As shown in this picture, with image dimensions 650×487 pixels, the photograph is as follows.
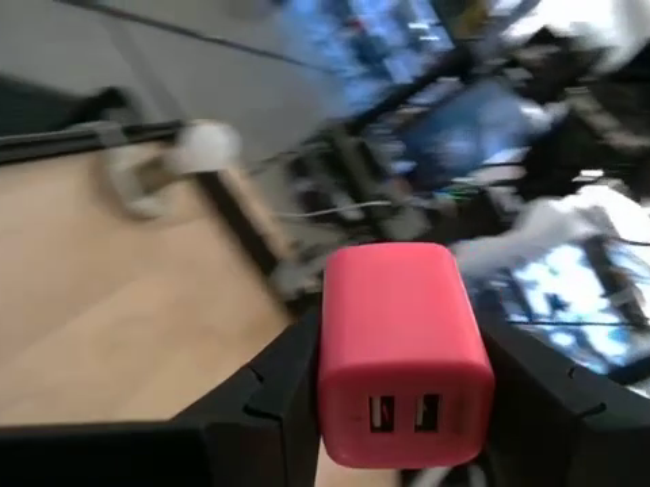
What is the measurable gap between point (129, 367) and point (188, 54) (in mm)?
3017

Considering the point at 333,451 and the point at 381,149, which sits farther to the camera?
the point at 381,149

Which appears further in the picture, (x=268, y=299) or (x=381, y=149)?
(x=381, y=149)

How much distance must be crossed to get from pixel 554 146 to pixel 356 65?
4979 mm

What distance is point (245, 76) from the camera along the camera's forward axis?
375.4 cm

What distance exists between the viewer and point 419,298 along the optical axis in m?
0.087

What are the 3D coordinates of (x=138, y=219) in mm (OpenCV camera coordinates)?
(-230, -29, 558)

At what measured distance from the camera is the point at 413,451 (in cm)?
8.2

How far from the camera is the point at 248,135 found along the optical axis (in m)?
3.226

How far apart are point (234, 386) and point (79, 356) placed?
15.83 inches

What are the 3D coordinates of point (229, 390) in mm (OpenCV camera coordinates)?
(-14, 22, 67)

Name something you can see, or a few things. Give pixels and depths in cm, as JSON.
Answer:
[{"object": "red USB charger block", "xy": [404, 355], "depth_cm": 7.5}]

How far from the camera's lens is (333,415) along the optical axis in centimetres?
7.8

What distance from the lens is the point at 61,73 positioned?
1900mm

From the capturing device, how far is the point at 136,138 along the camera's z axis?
0.592 metres

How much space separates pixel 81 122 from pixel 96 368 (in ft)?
1.104

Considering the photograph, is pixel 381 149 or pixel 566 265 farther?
pixel 566 265

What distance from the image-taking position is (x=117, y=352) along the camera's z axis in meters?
0.440
